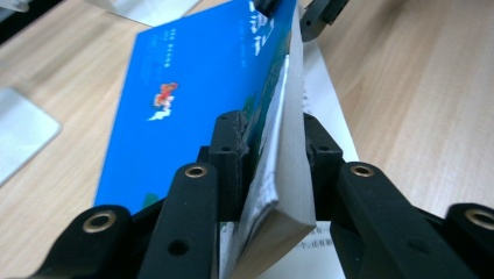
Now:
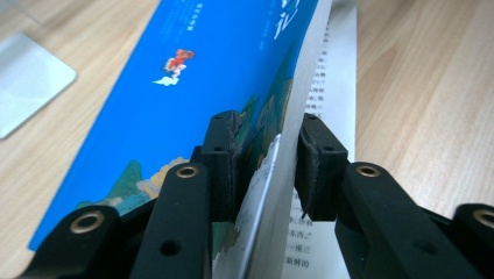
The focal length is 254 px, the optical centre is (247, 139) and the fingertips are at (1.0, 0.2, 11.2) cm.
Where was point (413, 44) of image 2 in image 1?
[378, 80]
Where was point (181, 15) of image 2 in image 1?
[156, 56]
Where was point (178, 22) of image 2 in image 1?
[155, 62]
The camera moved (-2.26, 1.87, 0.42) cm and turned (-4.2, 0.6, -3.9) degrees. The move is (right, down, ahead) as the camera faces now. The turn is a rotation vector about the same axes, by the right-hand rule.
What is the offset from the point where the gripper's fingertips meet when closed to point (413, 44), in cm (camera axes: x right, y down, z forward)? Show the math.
Same point in image 1: (378, 80)
Lens distortion: small
Corrected for the turn = (378, 80) rotated by (4.2, -0.6, 3.9) degrees = (381, 70)
Parallax in x = 381 - 413 = -32 px
Pixels from centre = 381 - 247 = 134 px
Depth = (focal length * move right - pixels from centre * move ahead) / parallax = (254 * (-2.26) - 134 * 0.42) / (-32) = (-574.04 - 56.28) / (-32) = -630.32 / (-32) = 19.7 cm
Right of the camera ≈ 13.0 cm
Down from the camera ≈ -7.5 cm
From the fingertips = (right, down, depth) - fingertips = (13.0, -7.5, 19.7) - (1.0, 0.2, 11.2) = (12.0, -7.7, 8.5) cm
Would the fingertips close on that exact spot? no
